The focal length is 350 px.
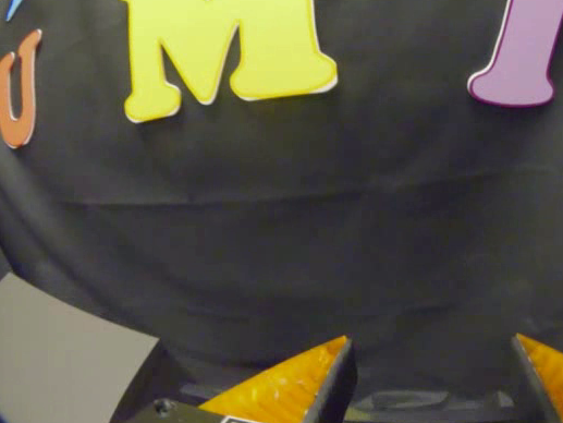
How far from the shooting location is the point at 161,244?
66.6 centimetres

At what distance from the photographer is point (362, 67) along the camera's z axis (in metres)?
0.418

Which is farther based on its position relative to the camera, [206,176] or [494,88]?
[206,176]

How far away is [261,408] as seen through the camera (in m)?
0.096

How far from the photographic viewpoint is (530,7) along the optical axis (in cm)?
29.9

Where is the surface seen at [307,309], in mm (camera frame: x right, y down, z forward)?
(40, 213, 662)

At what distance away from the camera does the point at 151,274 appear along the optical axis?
0.722m

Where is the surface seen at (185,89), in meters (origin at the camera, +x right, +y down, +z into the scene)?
(-0.165, -0.199, 0.494)

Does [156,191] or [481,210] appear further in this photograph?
[156,191]

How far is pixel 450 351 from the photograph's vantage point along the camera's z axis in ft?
2.057

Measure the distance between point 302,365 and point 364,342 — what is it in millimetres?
626

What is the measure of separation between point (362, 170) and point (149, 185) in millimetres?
382

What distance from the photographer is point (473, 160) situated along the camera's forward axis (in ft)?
1.453

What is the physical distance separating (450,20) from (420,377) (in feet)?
2.702

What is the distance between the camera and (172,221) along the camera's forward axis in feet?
2.066

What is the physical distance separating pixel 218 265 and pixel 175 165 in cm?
22.1

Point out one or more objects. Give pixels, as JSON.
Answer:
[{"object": "pale grey panel", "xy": [51, 365]}]

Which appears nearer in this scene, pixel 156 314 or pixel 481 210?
pixel 481 210
